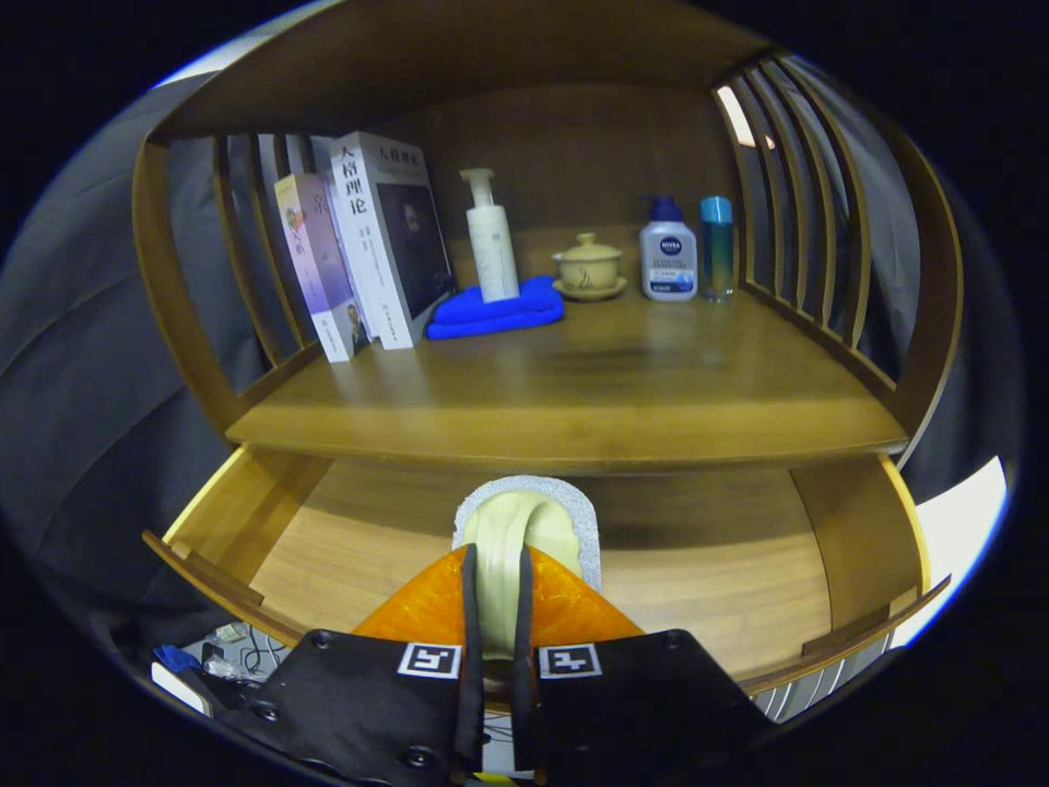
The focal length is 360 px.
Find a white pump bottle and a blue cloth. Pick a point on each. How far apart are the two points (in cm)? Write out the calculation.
White pump bottle: at (488, 227), depth ≈ 32.8 cm
Blue cloth: at (464, 318), depth ≈ 33.6 cm
Gap across the image ≈ 11.7 cm
Depth gap = 33.6 - 32.8 = 0.8 cm
Straight-line distance = √(gap across the image² + depth gap²) = √(11.7² + 0.8²) = 11.7 cm
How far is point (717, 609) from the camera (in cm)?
16.8
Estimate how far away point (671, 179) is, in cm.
32.6
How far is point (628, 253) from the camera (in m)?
0.40
